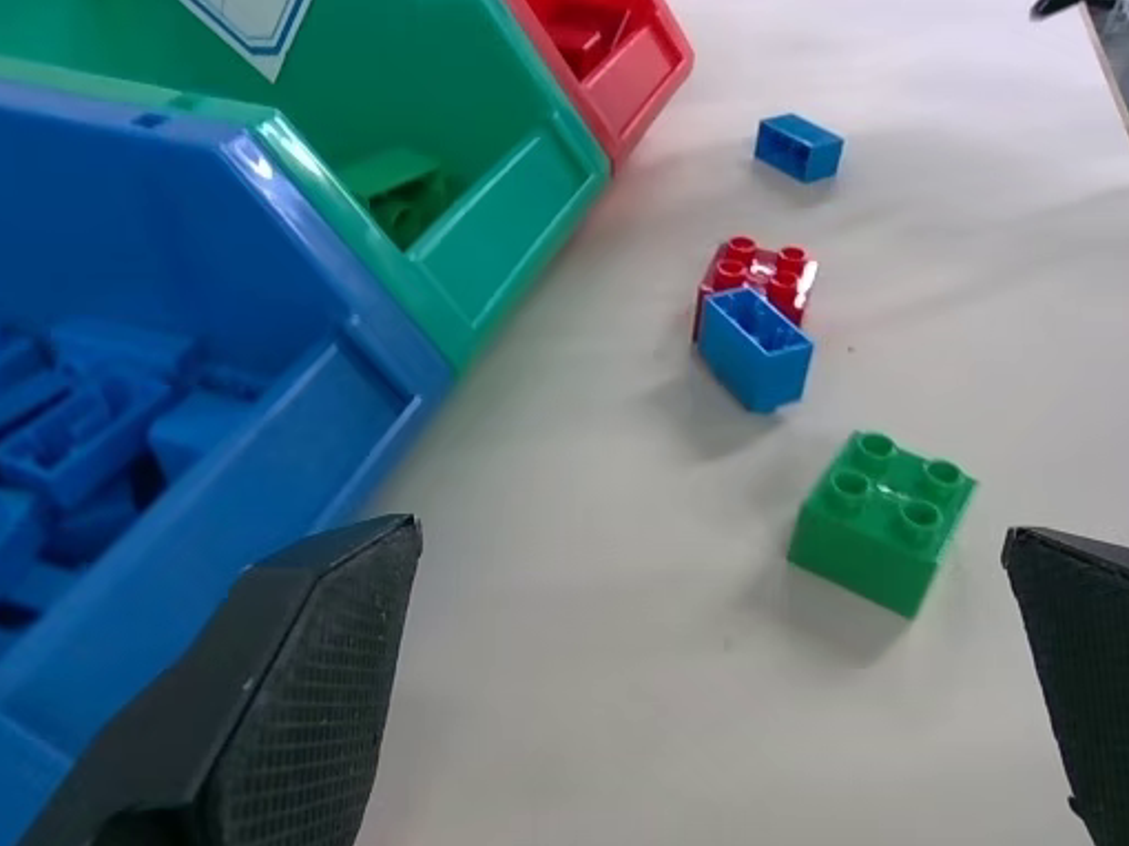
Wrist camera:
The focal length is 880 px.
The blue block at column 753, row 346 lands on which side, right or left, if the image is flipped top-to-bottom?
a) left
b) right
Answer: b
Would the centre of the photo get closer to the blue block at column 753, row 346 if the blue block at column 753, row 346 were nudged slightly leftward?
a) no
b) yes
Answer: b
